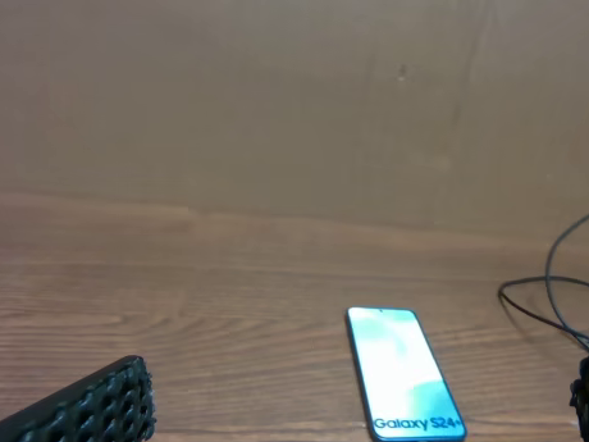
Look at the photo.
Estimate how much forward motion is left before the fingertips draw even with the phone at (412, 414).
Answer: 15.8 cm
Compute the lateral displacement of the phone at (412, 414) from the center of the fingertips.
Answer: right: 4.7 cm
